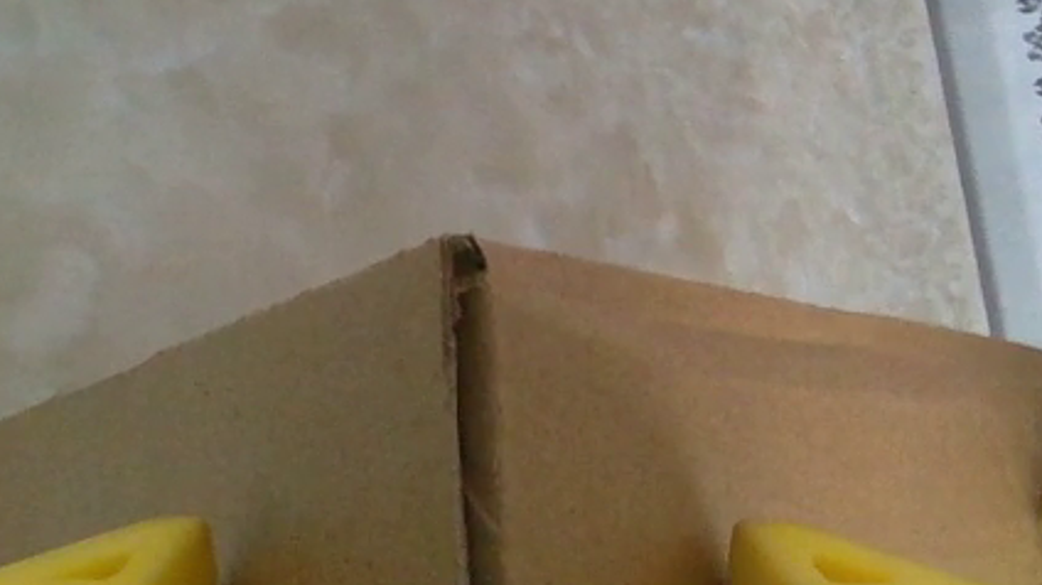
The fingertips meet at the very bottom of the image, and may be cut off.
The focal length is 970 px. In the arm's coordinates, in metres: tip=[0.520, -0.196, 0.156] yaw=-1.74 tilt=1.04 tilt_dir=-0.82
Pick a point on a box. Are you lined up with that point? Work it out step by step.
Box: pixel (625, 431)
Where the gripper would land if it went straight down: (468, 569)
Offset right in the image ≈ 0.003 m
Offset up in the image ≈ 0.013 m
Image right, in the arm's axes = (cos(yaw), sin(yaw)) = (cos(-1.74), sin(-1.74)) = (-0.168, -0.986)
Image up, in the arm's axes = (-sin(yaw), cos(yaw)) = (0.986, -0.168)
Move = offset right × image right + offset up × image up = 0.003 × (-0.168, -0.986) + 0.013 × (0.986, -0.168) = (0.012, -0.005) m
New position = tip + move = (0.520, -0.196) + (0.012, -0.005) = (0.532, -0.201) m
Distance to move = √(0.012² + (-0.005)²) = 0.013 m
Lined up (within 0.02 m)? 0.013 < 0.02, so yes
